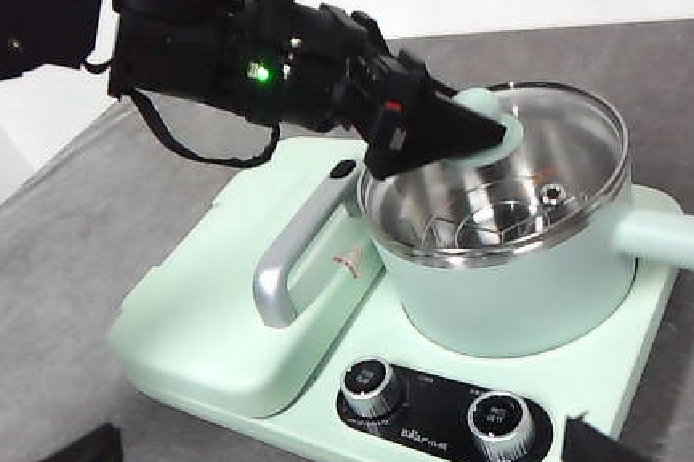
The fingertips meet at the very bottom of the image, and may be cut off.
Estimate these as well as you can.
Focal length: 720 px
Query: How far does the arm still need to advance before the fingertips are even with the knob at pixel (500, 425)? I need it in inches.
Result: 8.8 inches
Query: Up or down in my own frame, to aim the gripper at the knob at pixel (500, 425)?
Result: down
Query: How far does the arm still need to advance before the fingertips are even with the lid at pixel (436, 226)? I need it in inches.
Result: 12.9 inches
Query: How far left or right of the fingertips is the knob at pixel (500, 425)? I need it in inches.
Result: right by 3.3 inches
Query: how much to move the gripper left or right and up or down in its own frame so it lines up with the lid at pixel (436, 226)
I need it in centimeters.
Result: right by 5.9 centimeters, down by 6.5 centimeters
